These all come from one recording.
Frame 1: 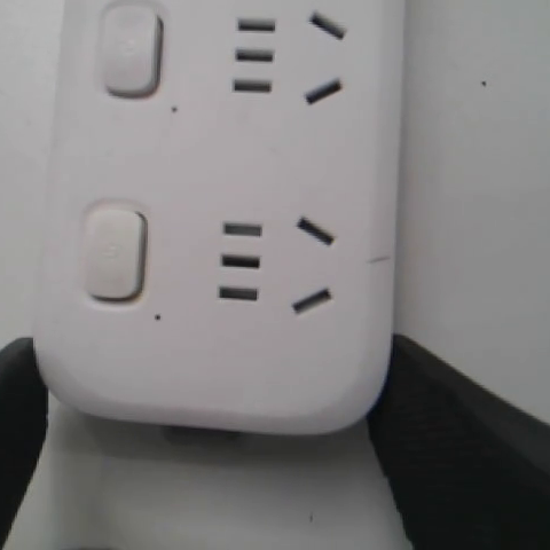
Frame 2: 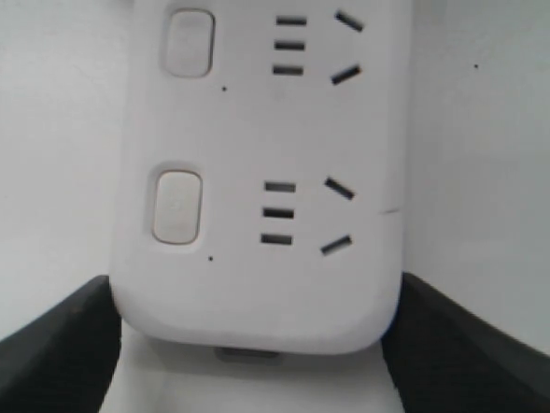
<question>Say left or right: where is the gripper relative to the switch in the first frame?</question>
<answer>right</answer>
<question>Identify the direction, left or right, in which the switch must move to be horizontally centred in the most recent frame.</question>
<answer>right</answer>
